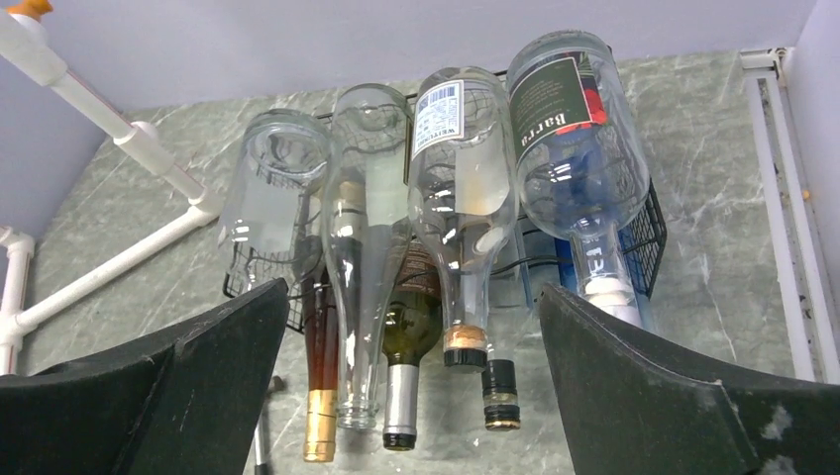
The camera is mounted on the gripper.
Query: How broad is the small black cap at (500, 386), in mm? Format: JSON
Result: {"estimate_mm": 27}
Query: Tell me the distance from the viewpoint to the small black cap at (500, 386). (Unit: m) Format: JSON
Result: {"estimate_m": 0.351}
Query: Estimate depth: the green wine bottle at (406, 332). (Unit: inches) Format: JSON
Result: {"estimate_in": 15.8}
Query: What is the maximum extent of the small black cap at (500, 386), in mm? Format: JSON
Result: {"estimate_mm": 55}
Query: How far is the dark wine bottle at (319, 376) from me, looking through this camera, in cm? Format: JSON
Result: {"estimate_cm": 42.3}
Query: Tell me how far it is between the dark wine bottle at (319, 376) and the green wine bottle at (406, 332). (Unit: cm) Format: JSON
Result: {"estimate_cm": 10.2}
